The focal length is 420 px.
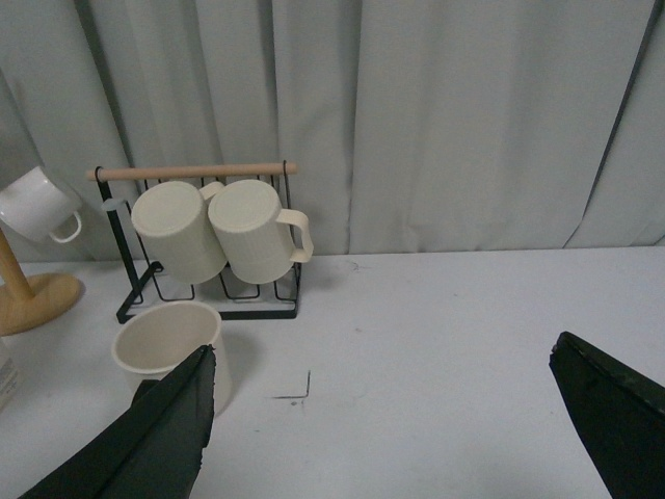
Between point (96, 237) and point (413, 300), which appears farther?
point (96, 237)

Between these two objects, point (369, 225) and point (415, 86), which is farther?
point (369, 225)

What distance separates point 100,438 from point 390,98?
18.78 inches

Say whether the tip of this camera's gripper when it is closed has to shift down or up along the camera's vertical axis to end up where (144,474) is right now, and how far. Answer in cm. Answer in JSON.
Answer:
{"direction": "down", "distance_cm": 1.7}

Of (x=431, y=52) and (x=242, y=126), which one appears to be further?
(x=242, y=126)

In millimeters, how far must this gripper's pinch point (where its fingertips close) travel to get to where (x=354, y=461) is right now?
290

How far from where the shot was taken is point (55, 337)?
49.3cm

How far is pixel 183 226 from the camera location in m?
0.410

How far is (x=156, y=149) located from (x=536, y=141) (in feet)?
1.617

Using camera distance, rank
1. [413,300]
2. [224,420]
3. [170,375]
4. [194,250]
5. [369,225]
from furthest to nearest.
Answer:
[369,225] → [413,300] → [194,250] → [224,420] → [170,375]

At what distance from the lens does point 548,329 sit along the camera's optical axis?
48.2 centimetres

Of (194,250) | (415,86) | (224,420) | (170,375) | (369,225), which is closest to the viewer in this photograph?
(170,375)

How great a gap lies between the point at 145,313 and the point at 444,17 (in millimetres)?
434

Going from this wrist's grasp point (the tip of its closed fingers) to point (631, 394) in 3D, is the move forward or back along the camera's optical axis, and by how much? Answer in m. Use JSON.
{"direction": "back", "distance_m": 0.028}

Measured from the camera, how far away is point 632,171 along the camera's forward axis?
548mm

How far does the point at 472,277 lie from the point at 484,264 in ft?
0.131

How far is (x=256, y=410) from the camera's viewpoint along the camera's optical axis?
39.4 cm

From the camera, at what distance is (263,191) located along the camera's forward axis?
17.00 inches

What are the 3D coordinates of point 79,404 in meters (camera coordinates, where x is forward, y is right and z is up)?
(0.405, -0.251, -0.149)

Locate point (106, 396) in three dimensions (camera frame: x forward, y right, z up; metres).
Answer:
(0.413, -0.228, -0.143)

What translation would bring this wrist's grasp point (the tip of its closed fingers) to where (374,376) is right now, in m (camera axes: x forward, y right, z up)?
(0.325, 0.035, -0.103)

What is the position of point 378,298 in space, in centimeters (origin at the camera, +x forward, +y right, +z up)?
(53.8, 5.9, -5.7)

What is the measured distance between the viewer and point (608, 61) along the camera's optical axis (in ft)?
1.537

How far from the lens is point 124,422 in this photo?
75 mm

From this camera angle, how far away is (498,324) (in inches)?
19.30

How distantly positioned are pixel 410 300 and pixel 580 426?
447mm

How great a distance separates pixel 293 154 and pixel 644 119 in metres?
0.436
